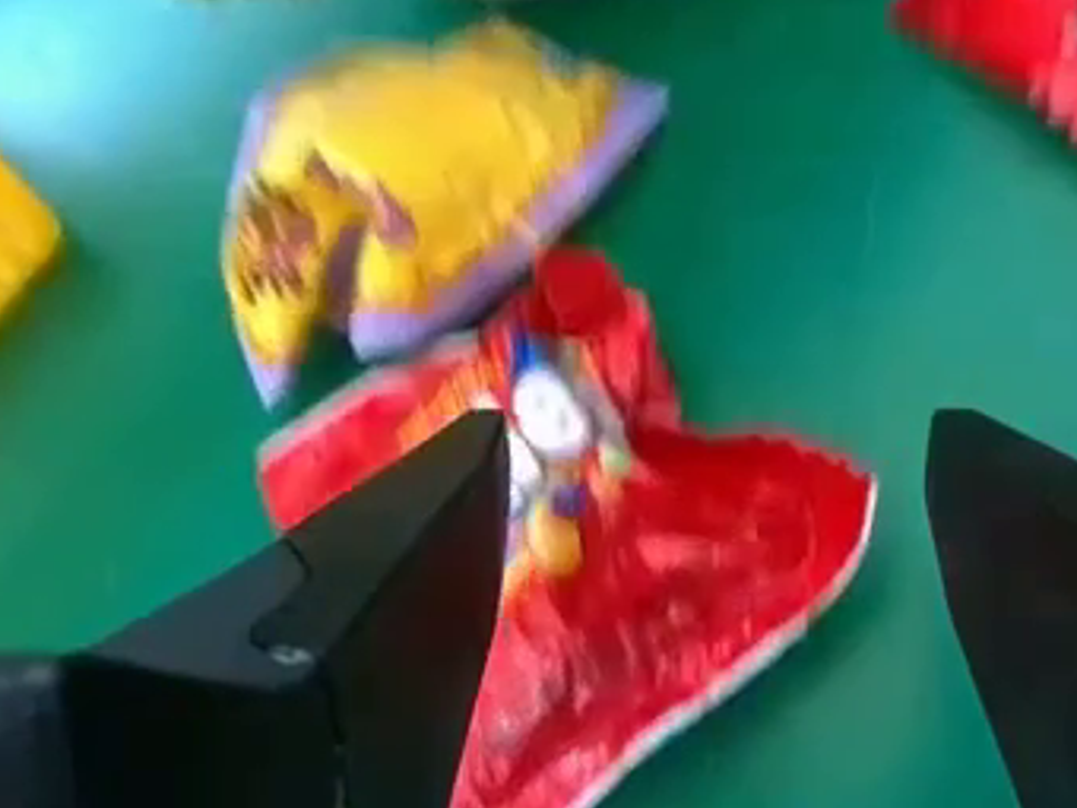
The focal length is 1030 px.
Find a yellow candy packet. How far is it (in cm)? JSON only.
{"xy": [429, 150], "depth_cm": 14.7}
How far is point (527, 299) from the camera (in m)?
0.142
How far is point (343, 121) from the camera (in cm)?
14.7
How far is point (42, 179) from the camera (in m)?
0.221
